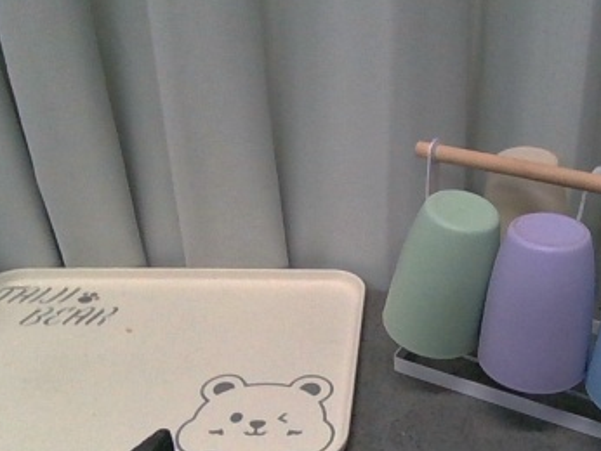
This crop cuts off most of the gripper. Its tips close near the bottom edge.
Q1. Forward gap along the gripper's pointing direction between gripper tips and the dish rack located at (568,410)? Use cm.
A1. The forward offset of the dish rack located at (568,410) from the gripper's fingertips along the gripper's axis is 31.9 centimeters.

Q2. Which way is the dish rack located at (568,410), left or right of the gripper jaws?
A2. Horizontally, the dish rack located at (568,410) is offset from the gripper to the right.

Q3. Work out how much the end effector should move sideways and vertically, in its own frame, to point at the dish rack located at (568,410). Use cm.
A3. To line the gripper up with the dish rack located at (568,410) in its own frame, it should move 12.2 centimeters to the right and 25.7 centimeters down.

